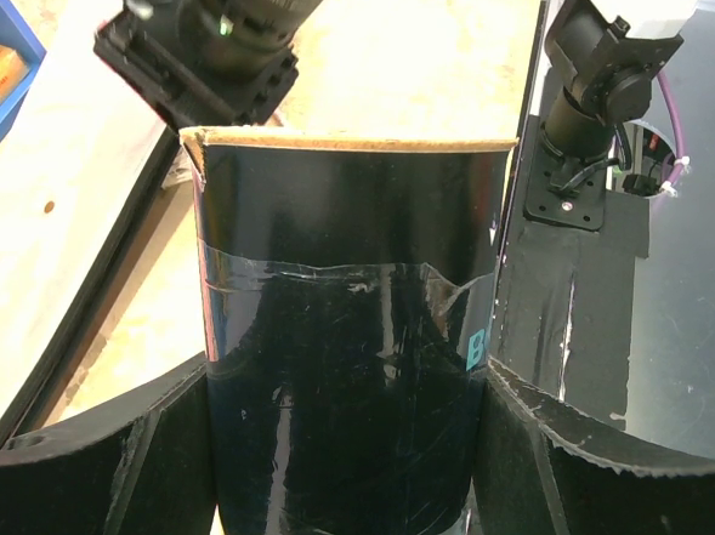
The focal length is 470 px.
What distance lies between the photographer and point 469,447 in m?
0.072

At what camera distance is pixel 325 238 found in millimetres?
80

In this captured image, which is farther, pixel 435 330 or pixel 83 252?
pixel 83 252

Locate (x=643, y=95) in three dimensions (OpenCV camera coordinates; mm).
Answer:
(216, -130, 347)

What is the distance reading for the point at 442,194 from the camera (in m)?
0.082

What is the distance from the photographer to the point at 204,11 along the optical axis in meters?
0.252

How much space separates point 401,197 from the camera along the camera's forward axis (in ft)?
0.262

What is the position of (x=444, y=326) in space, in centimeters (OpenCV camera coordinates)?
(1.7, 1.1, 9.0)

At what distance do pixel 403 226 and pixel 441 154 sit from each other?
14 mm

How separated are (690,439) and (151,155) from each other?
0.471 metres

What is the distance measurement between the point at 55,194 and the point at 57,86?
13.6 centimetres

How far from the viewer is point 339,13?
0.565 meters

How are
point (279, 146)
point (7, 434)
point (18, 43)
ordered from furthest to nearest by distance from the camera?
point (18, 43), point (7, 434), point (279, 146)

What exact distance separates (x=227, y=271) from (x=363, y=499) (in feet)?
0.171

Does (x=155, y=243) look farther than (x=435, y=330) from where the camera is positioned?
Yes

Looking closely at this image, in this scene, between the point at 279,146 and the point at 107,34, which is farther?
the point at 107,34

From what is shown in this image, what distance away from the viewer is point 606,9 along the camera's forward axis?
32.4cm

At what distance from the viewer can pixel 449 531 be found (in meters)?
0.087

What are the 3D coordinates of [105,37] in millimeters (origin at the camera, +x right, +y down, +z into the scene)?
(-141, -129, 270)

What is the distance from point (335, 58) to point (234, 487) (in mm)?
515

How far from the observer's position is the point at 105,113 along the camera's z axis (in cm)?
44.4

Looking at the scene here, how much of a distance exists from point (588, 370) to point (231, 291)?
0.349 metres

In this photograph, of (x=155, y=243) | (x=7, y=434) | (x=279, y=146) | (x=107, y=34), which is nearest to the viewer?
(x=279, y=146)
